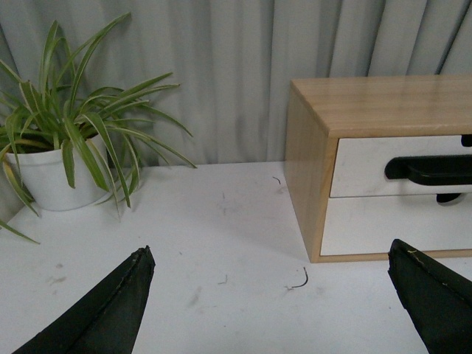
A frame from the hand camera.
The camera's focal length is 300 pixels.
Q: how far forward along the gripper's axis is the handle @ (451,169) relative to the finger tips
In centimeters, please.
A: 20.8 cm
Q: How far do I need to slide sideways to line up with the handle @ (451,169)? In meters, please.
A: right by 0.230 m
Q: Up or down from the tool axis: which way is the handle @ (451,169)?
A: down
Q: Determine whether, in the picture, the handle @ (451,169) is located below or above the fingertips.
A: above
